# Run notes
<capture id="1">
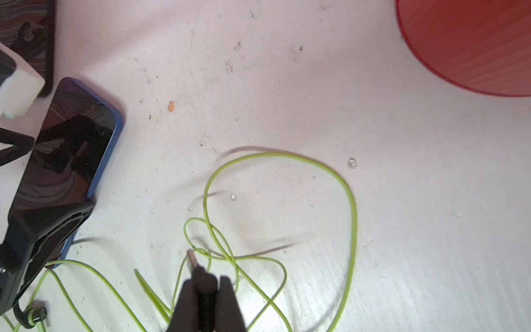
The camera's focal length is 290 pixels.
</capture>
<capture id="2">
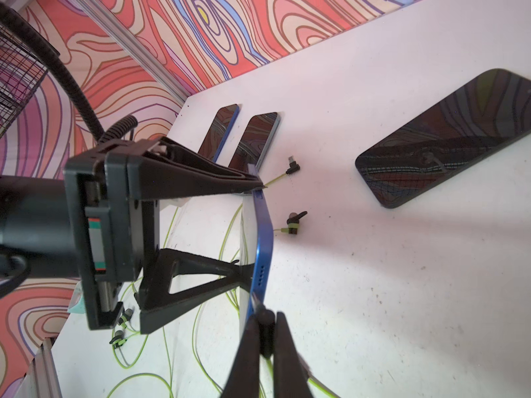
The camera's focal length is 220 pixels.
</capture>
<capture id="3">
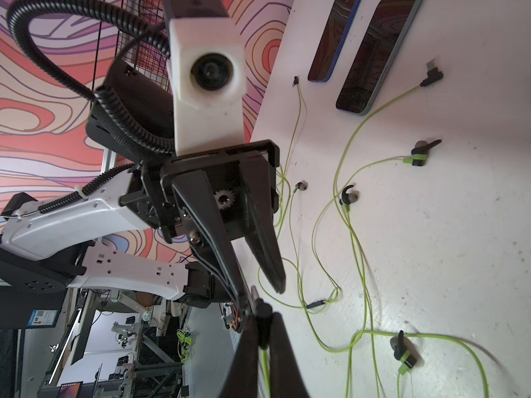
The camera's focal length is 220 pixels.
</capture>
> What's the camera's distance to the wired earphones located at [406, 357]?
20.7 centimetres
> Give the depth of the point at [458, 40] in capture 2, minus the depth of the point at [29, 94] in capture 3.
-27.9 centimetres
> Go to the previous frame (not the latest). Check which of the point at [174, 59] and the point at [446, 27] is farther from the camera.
the point at [174, 59]
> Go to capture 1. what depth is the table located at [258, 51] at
19.3 centimetres
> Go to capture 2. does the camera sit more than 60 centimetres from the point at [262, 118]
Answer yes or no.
no
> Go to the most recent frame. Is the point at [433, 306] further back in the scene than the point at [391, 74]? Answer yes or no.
no
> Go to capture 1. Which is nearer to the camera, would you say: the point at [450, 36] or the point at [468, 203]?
the point at [450, 36]
